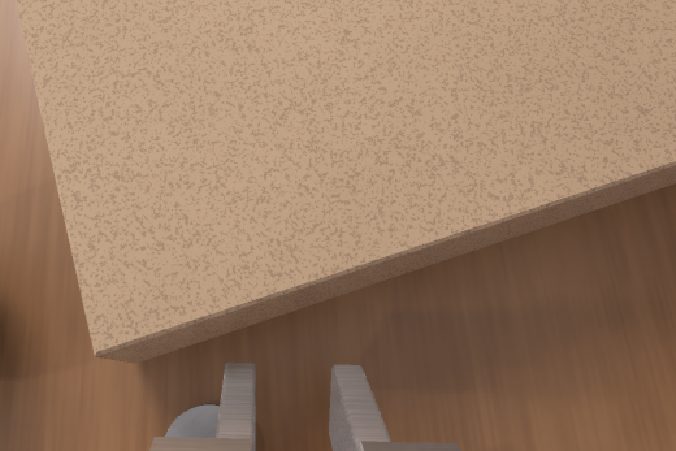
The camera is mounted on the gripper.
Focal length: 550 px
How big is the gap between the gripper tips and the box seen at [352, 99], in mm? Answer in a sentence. From the fingertips, the distance to the box seen at [352, 99] comes to 76 mm.
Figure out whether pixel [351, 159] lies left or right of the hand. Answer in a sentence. To line up with pixel [351, 159], the gripper must shift right.
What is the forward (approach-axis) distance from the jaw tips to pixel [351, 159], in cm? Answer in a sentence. Looking down the gripper's axis, the fingertips are behind pixel [351, 159] by 0.8 cm.
